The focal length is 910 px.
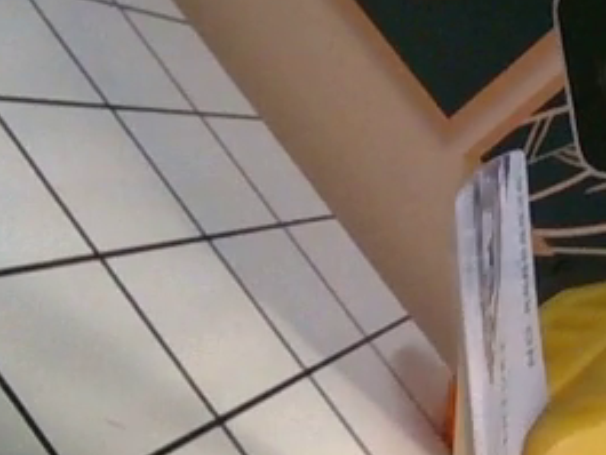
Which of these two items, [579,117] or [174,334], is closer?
[579,117]

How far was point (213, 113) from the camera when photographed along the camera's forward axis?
2.242ft

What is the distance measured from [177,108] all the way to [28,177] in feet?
0.63

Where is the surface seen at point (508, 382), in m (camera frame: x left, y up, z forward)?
(-0.023, -0.017, 0.099)

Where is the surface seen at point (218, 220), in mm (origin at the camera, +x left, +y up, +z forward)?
(50, 4, 580)

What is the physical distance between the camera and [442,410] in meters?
0.63

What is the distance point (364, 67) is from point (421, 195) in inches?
4.65

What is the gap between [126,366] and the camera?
1.387ft

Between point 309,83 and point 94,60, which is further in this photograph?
point 309,83

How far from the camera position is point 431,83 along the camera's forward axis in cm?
74.6

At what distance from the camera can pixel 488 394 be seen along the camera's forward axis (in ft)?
0.30

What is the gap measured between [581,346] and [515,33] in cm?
62.5

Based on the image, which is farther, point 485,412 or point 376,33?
point 376,33

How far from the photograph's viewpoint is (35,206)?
1.489 ft

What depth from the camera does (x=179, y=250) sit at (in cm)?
52.3

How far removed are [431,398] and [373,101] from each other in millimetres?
263

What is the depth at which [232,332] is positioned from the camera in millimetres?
505

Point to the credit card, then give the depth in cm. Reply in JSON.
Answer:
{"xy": [497, 325], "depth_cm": 9.5}
